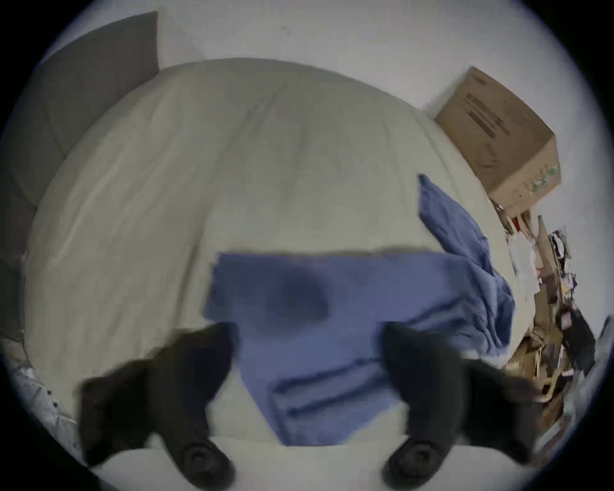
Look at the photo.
Prompt: Check whether the distance from the camera to point (329,142) is below 45 cm.
Response: Yes.

Prompt: Distance of point (239,123) from the lens?
Response: Roughly 23.8 cm.

Prompt: For point (387,266) and point (450,142), whose distance to the camera is larger?
Response: Point (450,142).

